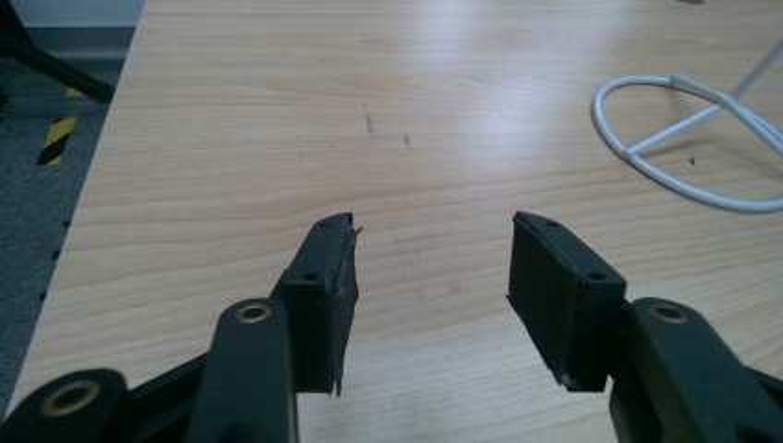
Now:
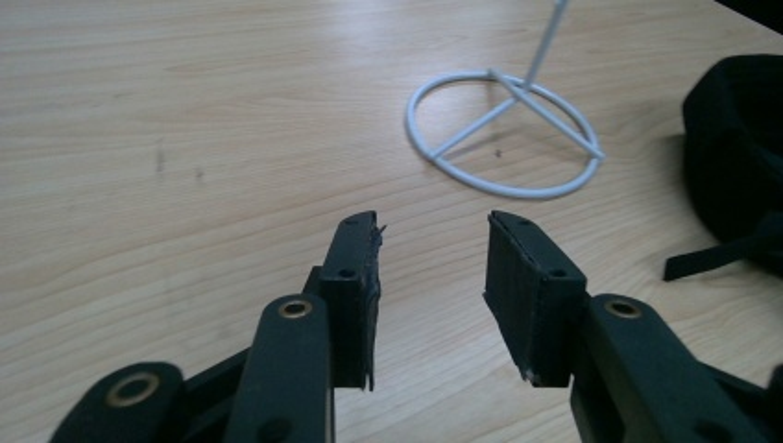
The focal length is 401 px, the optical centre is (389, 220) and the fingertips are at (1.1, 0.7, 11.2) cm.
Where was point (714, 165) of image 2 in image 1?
out of view
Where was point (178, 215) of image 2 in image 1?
[393, 174]
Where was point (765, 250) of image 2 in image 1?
out of view
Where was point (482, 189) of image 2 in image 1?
[683, 193]
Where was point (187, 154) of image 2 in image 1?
[392, 120]
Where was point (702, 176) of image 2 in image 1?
out of view
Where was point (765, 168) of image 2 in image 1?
out of view
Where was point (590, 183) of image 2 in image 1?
out of view
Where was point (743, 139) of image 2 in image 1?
out of view
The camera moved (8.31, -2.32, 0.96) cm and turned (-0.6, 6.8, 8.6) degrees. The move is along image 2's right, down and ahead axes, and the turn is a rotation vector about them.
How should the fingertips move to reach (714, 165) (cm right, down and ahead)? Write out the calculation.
In image 1: out of view, so can't triangulate
Depth by eye ~ 23.1 cm
Right of the camera ~ 18.9 cm
Down from the camera ~ -3.2 cm
Offset = (right, down, depth) - fingertips = (18.9, -3.2, 23.1) - (1.1, 0.7, 11.2) = (17.8, -3.9, 11.9) cm
If I closed now, would that point be between the fingertips? no
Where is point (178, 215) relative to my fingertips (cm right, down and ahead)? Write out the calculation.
In image 1: (393, 174)
Lens distortion: small
Corrected for the turn = (393, 174) rotated by (0.6, -6.8, -8.6) degrees = (338, 173)
Shift in x = 338 - 178 = 160 px
Pixels from centre = 338 - 389 = -51 px
Depth = (focal length * move right - pixels from centre * move ahead) / shift = (401 * 8.31 - (-51) * 0.96) / 160 = (3332.31 - (-48.96)) / 160 = 3381.27 / 160 = 21.1 cm
Right of the camera = (x - centre x) * depth / focal length = (178 - 389) * 21.1 / 401 = -11.1 cm
Down from the camera = (y - centre y) * depth / focal length = (215 - 220) * 21.1 / 401 = -0.3 cm
Offset = (right, down, depth) - fingertips = (-11.1, -0.3, 21.1) - (1.1, 0.7, 11.2) = (-12.2, -1.0, 9.9) cm
If I closed now, would that point be between the fingertips? no
